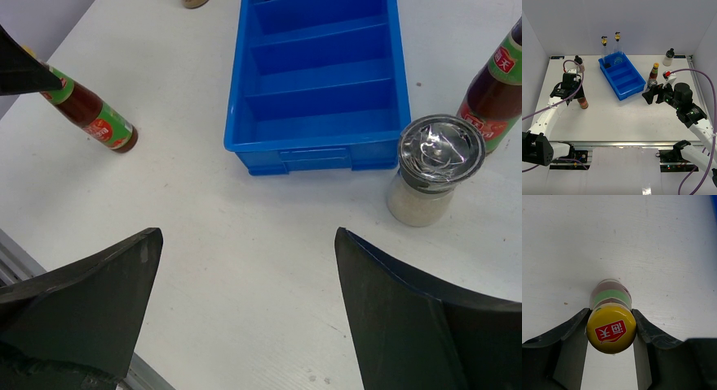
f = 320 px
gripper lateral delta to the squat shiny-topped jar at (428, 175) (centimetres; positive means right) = 13.6
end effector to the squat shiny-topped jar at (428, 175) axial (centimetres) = 9.0
